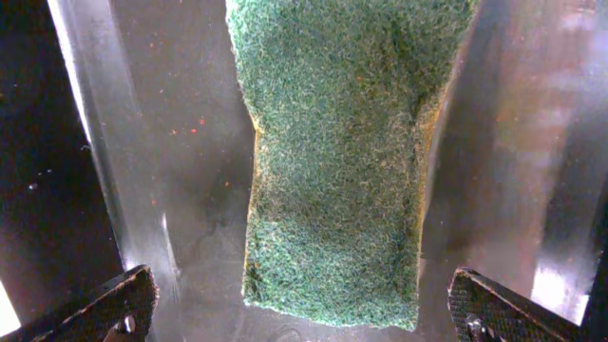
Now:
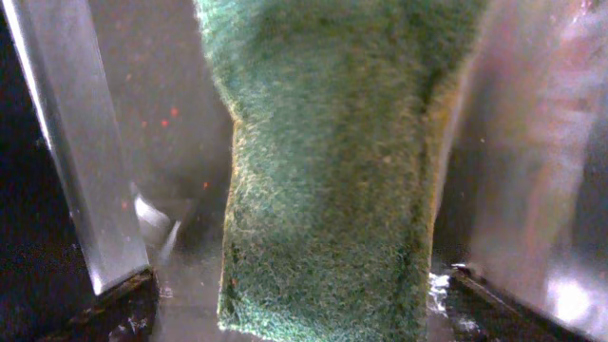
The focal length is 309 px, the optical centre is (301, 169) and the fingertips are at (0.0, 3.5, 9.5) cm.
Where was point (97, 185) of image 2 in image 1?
[129, 184]
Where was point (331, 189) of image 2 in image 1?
[338, 187]
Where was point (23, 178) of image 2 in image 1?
[69, 180]
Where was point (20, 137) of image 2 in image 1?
[68, 141]
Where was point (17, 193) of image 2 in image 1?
[65, 193]
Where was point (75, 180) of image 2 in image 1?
[111, 178]
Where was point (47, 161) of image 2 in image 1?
[90, 162]
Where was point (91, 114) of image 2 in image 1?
[125, 121]
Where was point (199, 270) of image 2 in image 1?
[213, 264]
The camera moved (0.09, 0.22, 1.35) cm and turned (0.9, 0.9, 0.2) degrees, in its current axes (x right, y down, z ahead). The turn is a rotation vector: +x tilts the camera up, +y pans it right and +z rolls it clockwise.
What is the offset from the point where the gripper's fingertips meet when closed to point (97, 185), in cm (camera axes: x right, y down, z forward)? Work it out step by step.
In image 1: (129, 184)
Lens distortion: small
With the camera's turn undone = (129, 184) rotated by (-0.9, -0.9, -0.2) degrees = (122, 190)
Shift in x = 122 - 97 = 25 px
Pixels from centre = 122 - 301 = -179 px
Depth = (focal length * move right - pixels from centre * move ahead) / shift = (309 * 0.09 - (-179) * 1.35) / 25 = (27.81 - (-241.65)) / 25 = 269.46 / 25 = 10.8 cm
Right of the camera = (x - centre x) * depth / focal length = (97 - 301) * 10.8 / 309 = -7.1 cm
Down from the camera = (y - centre y) * depth / focal length = (185 - 169) * 10.8 / 309 = 0.6 cm
Offset = (right, down, depth) - fingertips = (-7.1, 0.6, 10.8) - (0.0, 3.5, 9.5) = (-7.1, -2.9, 1.3) cm
Between the fingers? no
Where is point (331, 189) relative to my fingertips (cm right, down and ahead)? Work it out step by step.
In image 1: (338, 187)
Lens distortion: small
With the camera's turn undone = (338, 187) rotated by (-0.9, -0.9, -0.2) degrees = (333, 192)
Shift in y = 192 - 189 = 3 px, too small to triangulate
Estimated depth ~ 6.6 cm
Right of the camera = (x - centre x) * depth / focal length = (331 - 301) * 6.6 / 309 = 0.6 cm
Down from the camera = (y - centre y) * depth / focal length = (189 - 169) * 6.6 / 309 = 0.4 cm
Offset = (right, down, depth) - fingertips = (0.6, 0.4, 6.6) - (0.0, 3.5, 9.5) = (0.6, -3.1, -2.9) cm
Between the fingers? no
